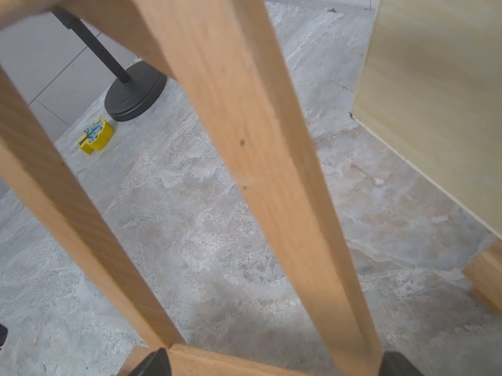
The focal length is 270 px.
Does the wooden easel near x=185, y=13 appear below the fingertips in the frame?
no
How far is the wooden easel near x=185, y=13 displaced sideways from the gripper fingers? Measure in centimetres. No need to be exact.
left: 2 cm
